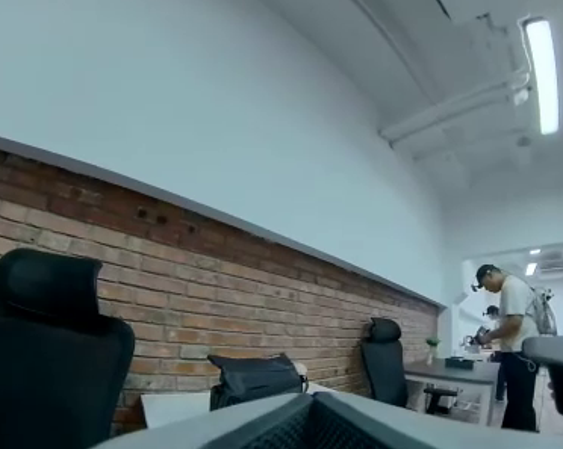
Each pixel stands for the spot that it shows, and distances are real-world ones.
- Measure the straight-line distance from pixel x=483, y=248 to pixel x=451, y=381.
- 208.3 cm
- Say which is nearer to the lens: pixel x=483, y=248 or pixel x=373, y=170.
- pixel x=373, y=170
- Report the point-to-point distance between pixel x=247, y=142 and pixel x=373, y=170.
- 107.1 cm
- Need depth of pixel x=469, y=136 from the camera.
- 210.0 cm
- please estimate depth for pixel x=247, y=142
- 100.4 cm
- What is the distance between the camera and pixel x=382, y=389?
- 104.4 cm
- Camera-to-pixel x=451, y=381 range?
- 104.0 cm
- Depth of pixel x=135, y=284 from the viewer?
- 71.7 cm
